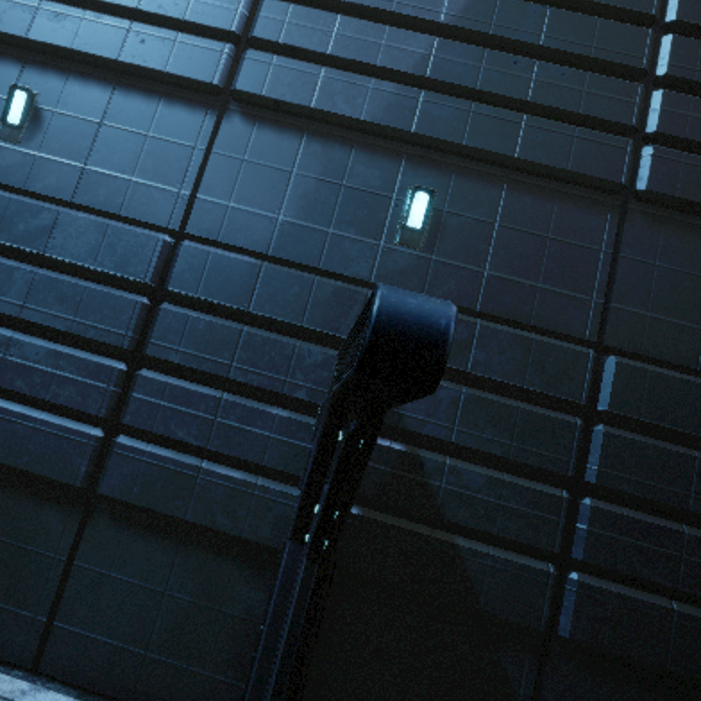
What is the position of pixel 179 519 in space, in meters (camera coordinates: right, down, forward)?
(-2.20, 2.14, 7.14)

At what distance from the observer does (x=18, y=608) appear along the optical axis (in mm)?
6912

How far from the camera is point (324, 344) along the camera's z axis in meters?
7.91

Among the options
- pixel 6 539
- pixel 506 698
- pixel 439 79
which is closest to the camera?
pixel 6 539

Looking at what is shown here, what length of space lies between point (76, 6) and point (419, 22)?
5353 millimetres

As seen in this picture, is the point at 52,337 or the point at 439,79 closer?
the point at 52,337

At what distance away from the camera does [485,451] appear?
771cm

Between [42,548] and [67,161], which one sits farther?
[67,161]

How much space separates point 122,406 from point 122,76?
5.04 meters

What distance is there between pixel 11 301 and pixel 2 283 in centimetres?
30

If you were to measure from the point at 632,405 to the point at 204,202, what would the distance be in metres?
6.37

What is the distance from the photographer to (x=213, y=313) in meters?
7.79

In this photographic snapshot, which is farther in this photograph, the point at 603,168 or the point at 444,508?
the point at 603,168

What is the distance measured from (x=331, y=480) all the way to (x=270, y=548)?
6.04 feet

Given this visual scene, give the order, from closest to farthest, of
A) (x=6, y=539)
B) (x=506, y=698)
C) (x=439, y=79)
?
(x=6, y=539) → (x=506, y=698) → (x=439, y=79)

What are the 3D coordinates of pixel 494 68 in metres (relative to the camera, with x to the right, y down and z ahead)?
(2.06, -4.17, 8.63)

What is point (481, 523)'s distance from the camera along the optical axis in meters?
7.56

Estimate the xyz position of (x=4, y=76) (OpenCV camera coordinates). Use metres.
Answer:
(-5.34, -4.24, 7.99)

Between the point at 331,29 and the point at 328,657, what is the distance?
8.71 meters

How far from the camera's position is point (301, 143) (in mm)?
8337

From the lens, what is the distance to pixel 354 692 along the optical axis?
23.9ft

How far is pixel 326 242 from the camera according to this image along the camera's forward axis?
814 centimetres

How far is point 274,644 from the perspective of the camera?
6.75 meters
